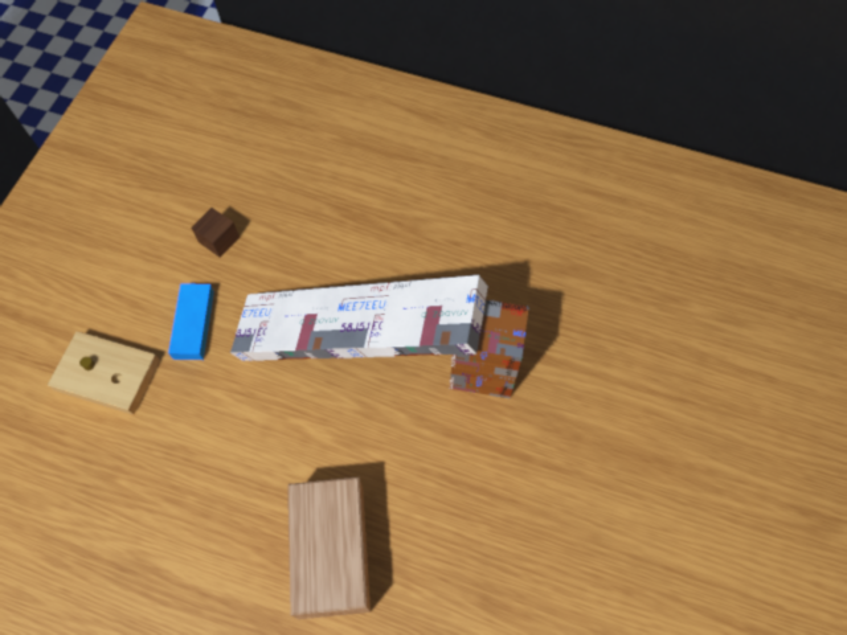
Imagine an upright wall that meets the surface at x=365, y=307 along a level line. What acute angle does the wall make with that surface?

63°.

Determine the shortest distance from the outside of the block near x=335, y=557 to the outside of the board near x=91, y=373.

14.8 cm.

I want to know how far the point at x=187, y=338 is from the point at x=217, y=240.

8.8 cm.

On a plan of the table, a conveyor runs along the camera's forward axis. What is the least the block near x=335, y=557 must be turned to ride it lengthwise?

5°.

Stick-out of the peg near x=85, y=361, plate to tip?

0.8 cm.

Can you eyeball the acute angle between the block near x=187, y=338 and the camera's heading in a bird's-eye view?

2°.

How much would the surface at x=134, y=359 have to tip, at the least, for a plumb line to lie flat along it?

90°.

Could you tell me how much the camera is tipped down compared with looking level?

65°.

